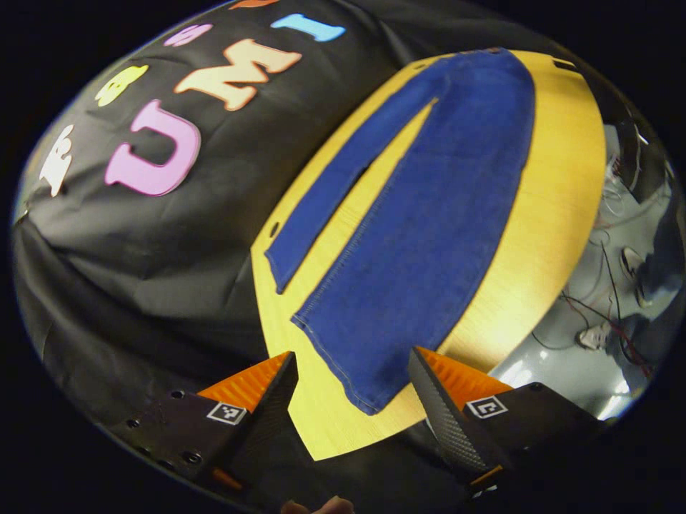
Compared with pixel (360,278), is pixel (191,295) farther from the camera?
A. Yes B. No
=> A
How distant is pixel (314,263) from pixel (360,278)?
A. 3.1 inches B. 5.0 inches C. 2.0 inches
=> B
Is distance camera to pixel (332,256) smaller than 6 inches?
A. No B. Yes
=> A
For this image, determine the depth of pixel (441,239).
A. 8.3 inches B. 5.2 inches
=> A
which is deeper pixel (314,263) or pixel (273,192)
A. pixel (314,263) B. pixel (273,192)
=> B
